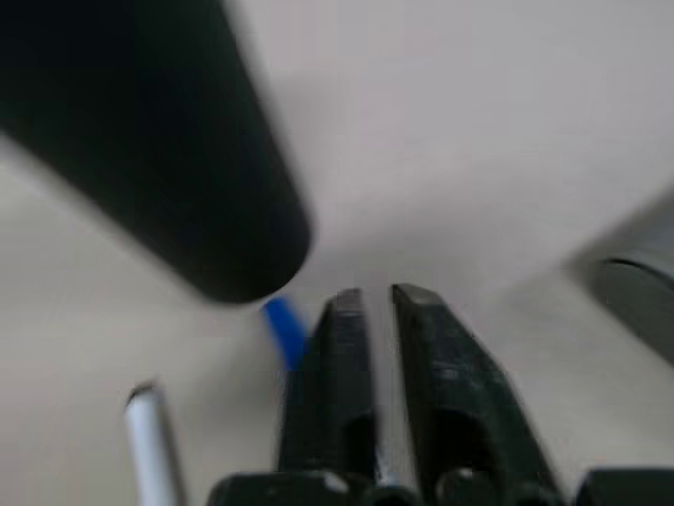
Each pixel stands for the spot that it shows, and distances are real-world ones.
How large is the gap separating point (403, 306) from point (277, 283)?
0.270ft

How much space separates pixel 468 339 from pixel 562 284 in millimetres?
83

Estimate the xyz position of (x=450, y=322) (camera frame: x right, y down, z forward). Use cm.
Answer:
(2.2, 1.3, 8.0)

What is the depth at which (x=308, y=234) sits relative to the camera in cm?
17.0

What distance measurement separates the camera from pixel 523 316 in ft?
0.451

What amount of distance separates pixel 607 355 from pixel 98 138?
152mm

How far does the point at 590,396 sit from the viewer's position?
11.9cm

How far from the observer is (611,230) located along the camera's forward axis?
0.144 m

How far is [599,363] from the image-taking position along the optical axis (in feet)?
0.407

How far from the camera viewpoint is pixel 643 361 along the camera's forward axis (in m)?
0.121

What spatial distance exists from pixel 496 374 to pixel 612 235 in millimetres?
104

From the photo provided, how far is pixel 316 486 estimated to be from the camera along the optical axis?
0.052 meters

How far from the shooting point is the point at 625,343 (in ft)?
0.411

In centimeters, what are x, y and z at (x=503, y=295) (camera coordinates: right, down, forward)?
(5.7, 1.4, 14.3)

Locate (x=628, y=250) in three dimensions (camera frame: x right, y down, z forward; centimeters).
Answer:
(8.6, -0.1, 12.2)

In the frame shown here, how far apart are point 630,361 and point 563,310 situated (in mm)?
23

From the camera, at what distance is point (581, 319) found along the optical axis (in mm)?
132
